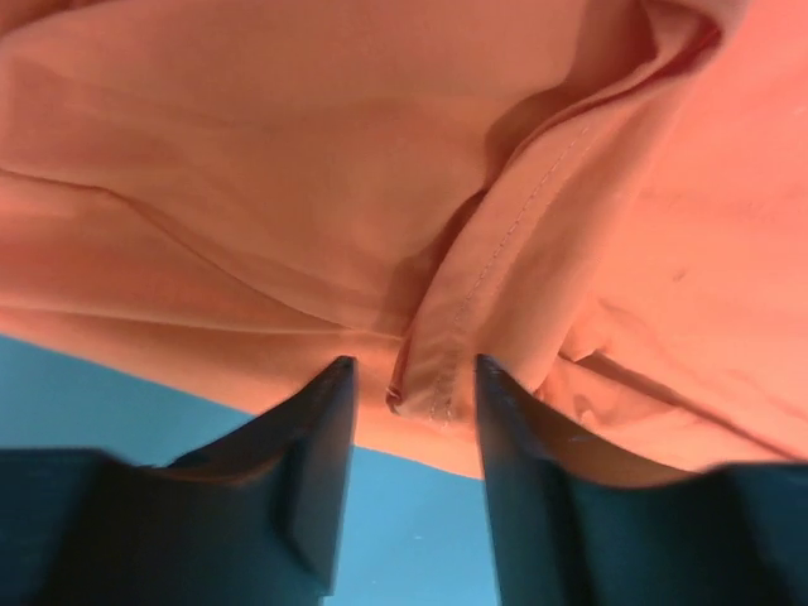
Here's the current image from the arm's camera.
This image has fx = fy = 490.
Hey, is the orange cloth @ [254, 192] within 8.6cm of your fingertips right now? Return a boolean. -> true
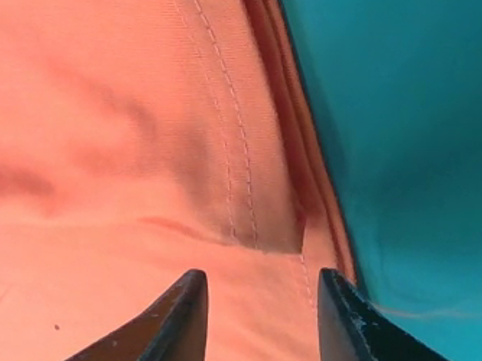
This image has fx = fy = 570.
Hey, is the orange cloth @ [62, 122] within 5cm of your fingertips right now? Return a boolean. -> false
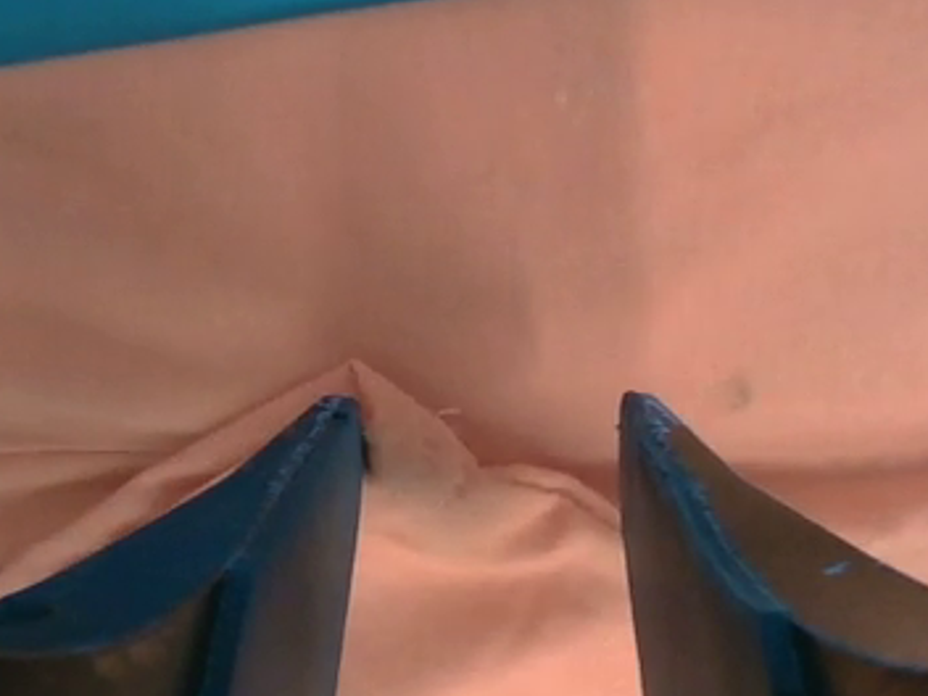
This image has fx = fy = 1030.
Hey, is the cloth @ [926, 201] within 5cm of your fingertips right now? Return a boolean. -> false
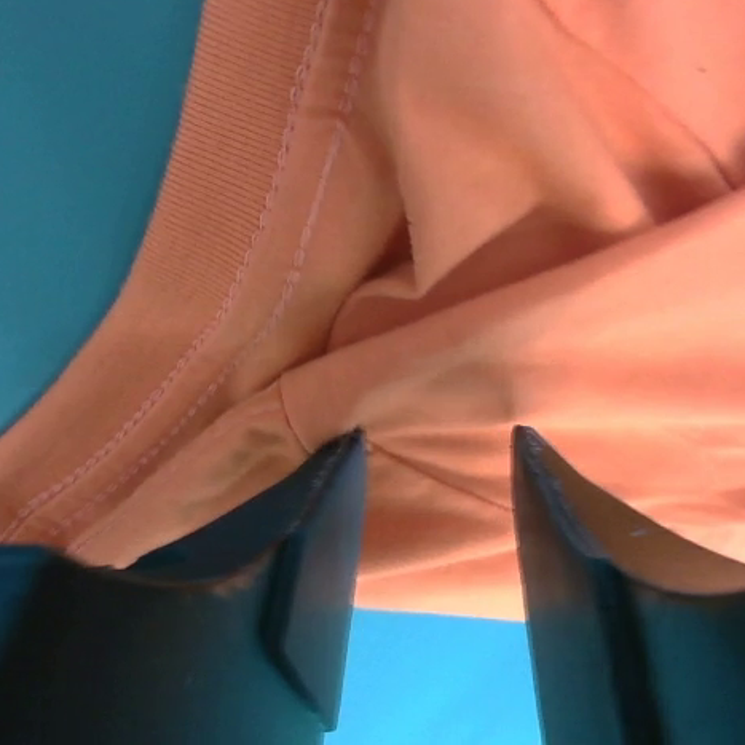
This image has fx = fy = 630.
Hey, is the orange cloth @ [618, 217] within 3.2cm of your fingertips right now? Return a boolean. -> false
